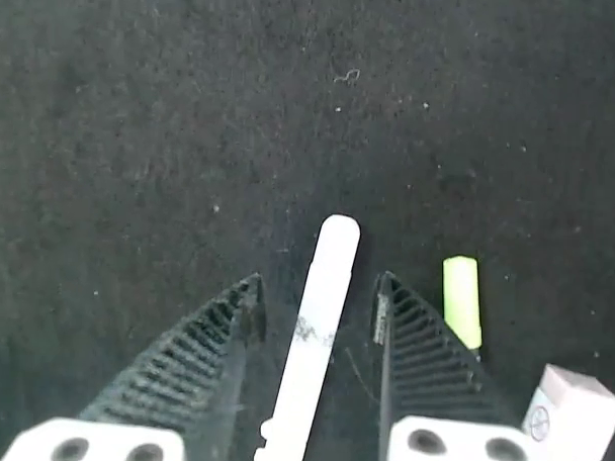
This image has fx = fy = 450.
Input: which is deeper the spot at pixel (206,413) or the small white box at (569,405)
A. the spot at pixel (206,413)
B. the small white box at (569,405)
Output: B. the small white box at (569,405)
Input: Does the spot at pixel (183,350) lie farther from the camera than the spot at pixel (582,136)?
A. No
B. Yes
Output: A. No
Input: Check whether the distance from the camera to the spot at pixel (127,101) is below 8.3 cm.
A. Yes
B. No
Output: B. No
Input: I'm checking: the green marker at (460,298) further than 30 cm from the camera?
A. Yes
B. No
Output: B. No
